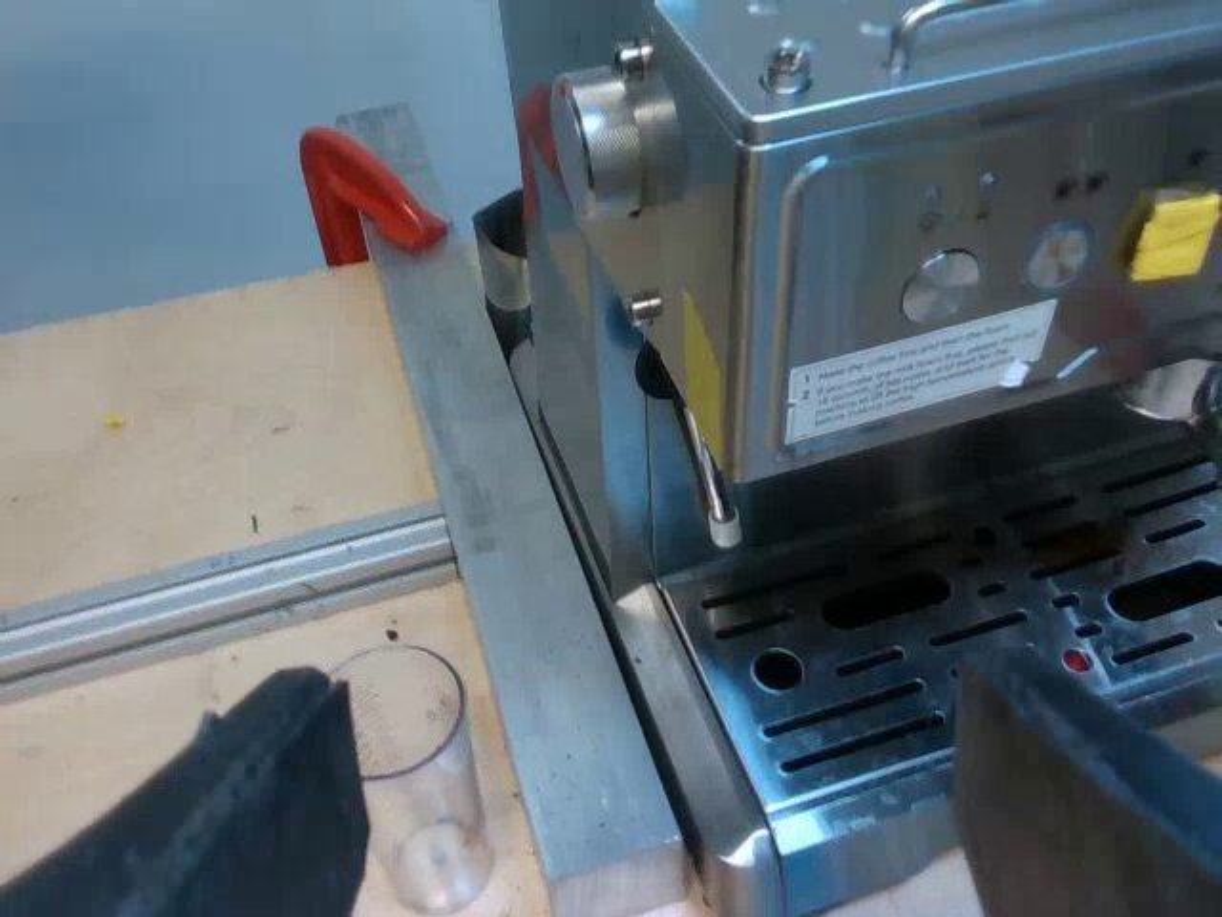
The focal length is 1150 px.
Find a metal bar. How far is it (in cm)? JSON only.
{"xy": [608, 841], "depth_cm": 41.2}
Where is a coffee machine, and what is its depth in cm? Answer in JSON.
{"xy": [867, 371], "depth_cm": 27.0}
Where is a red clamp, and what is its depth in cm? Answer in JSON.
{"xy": [350, 186], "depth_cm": 68.4}
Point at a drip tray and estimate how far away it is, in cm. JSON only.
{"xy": [829, 650], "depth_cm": 45.7}
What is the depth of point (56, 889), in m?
0.077
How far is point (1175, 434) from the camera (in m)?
0.528
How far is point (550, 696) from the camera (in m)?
0.455
